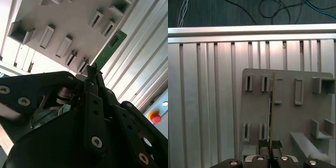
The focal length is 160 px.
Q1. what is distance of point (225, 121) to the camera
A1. 37.5 cm

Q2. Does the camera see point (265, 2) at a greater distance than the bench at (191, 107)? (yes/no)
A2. Yes

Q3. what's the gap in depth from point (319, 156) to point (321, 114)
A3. 13.1 cm

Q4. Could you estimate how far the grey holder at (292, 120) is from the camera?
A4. 36.2 cm

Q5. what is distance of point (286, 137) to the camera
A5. 36.3 cm

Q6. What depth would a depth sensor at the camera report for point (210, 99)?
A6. 37.6 cm

